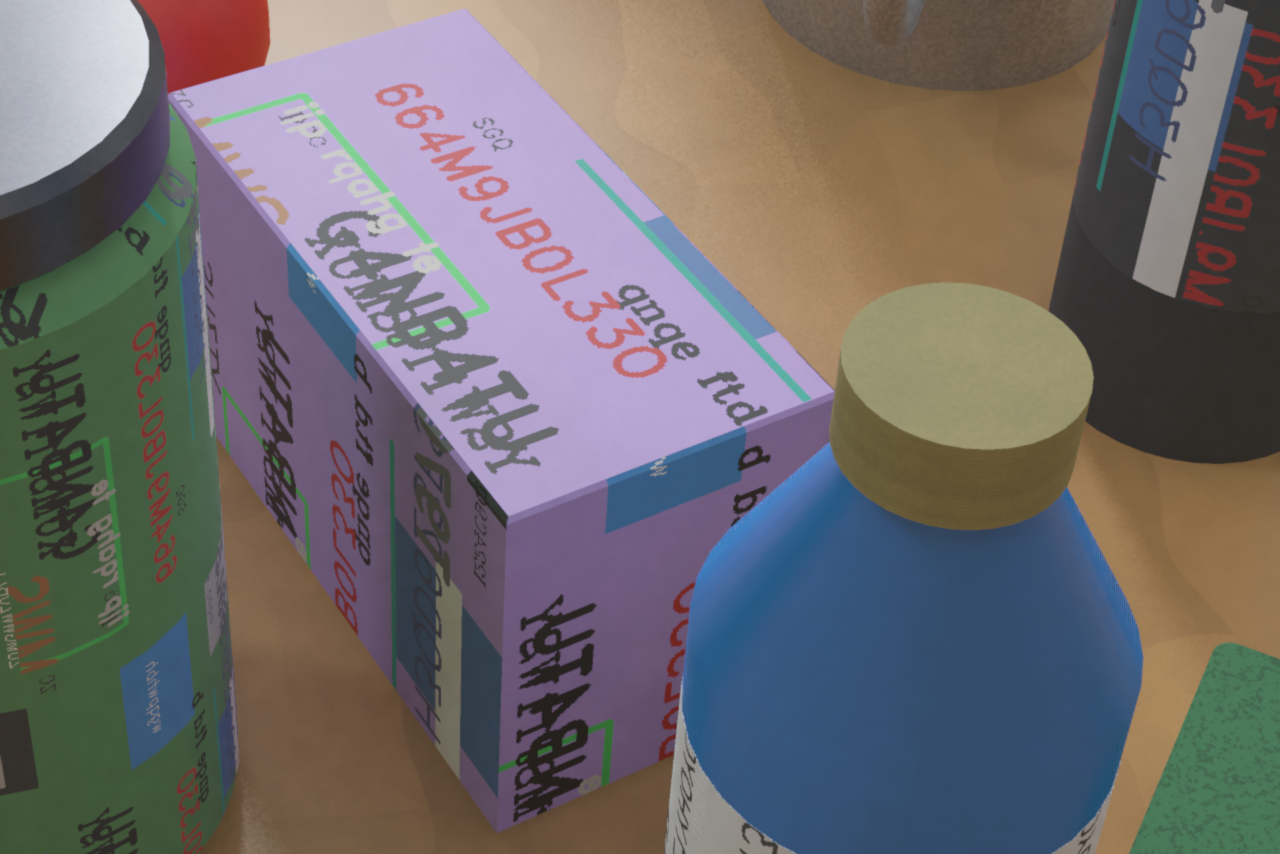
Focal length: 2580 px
the surface at (1277, 349) distance to camera (mm): 502
the surface at (786, 772) depth value (mm): 320
Euclidean the bottle at (915, 611)–the box at (483, 394) (mm): 120
the surface at (161, 17) depth estimate (mm): 533
spatial distance the surface at (746, 558) to the surface at (1000, 523) (mm): 39
